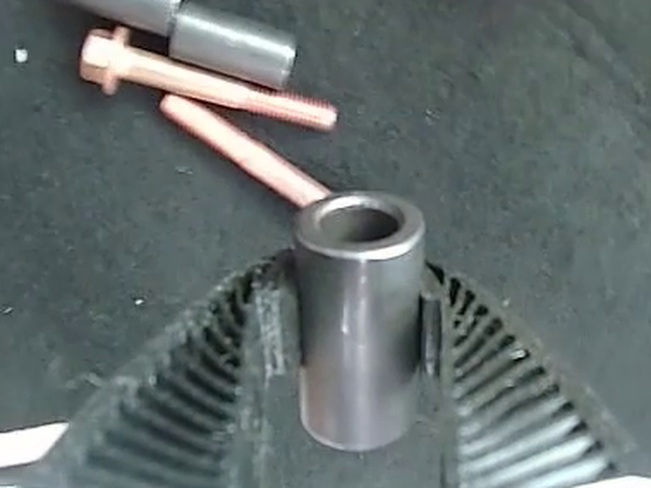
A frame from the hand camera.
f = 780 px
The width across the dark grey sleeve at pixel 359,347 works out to 0.018 metres.
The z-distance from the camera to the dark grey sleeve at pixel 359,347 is 0.119 metres.
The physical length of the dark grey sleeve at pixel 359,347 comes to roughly 0.042 metres.
